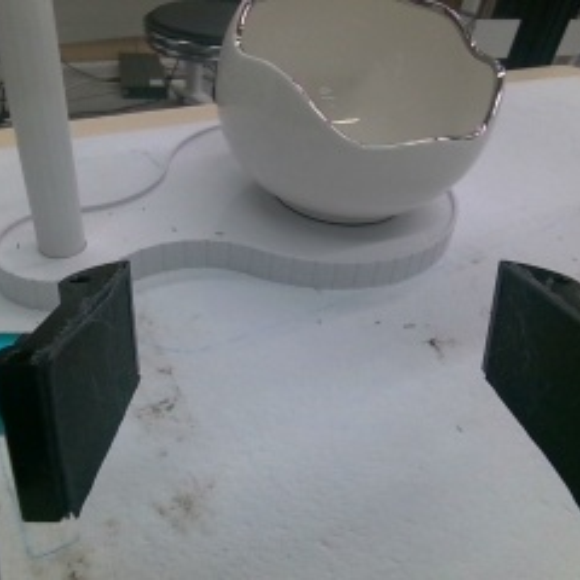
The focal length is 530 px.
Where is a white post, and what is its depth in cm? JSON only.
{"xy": [39, 54], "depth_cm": 18.1}
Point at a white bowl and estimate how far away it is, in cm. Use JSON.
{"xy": [361, 85], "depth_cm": 30.2}
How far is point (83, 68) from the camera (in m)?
2.321
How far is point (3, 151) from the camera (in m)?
0.324
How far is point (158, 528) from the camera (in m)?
0.156
